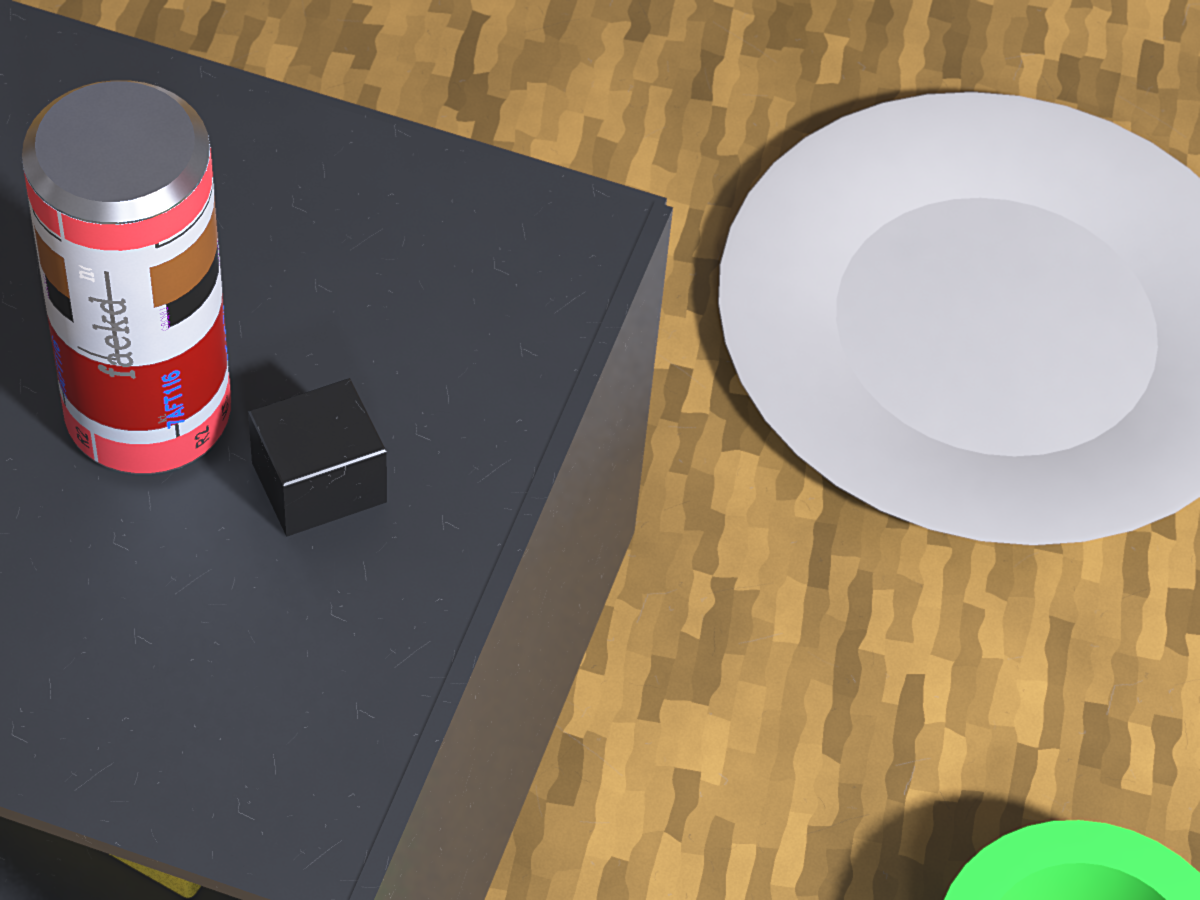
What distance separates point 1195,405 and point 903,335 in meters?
0.123

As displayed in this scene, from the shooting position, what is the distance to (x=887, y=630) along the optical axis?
3.785ft

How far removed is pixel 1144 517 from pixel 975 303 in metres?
0.128

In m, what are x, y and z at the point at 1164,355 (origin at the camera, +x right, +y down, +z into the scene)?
(0.236, -0.040, 1.232)

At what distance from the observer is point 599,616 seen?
3.767 ft

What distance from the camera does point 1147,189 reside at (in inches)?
50.15

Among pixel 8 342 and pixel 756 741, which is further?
pixel 756 741

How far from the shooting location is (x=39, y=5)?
1315mm

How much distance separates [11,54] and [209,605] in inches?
9.41

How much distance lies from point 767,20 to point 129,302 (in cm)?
54.7

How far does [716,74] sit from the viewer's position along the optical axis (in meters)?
1.314

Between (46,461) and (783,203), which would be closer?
(46,461)

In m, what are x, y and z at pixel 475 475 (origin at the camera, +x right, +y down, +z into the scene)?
(-0.040, 0.008, 0.939)

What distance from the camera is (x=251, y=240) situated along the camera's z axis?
988 mm

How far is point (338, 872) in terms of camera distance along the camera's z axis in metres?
0.857

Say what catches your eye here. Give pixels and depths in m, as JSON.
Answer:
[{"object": "plate", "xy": [977, 316], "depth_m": 1.240}, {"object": "can", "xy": [130, 273], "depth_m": 0.844}]

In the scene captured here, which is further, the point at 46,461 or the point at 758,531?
the point at 758,531

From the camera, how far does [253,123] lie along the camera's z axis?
1017 mm
